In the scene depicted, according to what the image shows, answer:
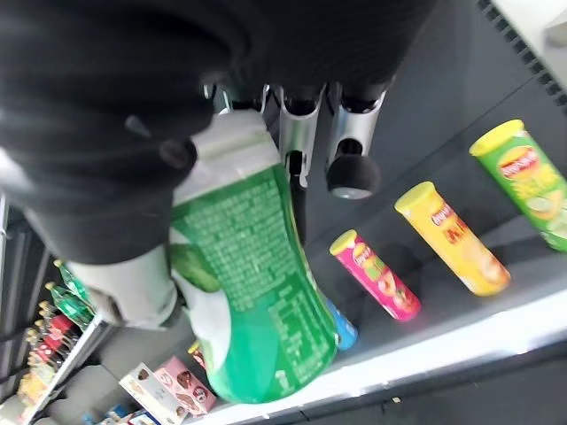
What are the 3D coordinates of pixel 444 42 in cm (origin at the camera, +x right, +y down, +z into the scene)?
(25.9, -27.4, 41.5)

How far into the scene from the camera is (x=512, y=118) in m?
0.419

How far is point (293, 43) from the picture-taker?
0.202 ft

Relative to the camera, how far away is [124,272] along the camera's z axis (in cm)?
6.9

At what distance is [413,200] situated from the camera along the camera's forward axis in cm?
35.5

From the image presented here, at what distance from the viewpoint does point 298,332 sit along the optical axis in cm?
9.6

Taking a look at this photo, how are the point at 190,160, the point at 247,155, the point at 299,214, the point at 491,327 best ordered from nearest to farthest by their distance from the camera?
the point at 190,160, the point at 247,155, the point at 299,214, the point at 491,327

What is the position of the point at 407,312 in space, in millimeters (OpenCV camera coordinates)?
(215, 136, 437)

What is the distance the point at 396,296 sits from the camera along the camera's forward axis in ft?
1.437

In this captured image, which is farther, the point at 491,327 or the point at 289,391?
the point at 491,327

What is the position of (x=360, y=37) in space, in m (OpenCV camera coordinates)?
(0.020, -0.043, 0.064)

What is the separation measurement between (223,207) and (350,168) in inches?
2.52

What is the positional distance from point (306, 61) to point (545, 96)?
1.744 ft

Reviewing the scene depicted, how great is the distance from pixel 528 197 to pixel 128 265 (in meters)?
0.421

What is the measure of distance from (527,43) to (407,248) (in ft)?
1.151

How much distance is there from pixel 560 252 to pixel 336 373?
0.351m

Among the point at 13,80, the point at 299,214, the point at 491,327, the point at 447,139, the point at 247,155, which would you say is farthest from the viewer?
the point at 447,139

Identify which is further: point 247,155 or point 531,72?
point 531,72

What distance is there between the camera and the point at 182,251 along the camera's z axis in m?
0.084

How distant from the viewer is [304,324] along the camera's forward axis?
0.318ft

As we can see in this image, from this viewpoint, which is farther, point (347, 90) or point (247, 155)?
point (347, 90)

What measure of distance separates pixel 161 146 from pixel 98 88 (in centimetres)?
1.4

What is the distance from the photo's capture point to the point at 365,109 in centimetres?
11.4
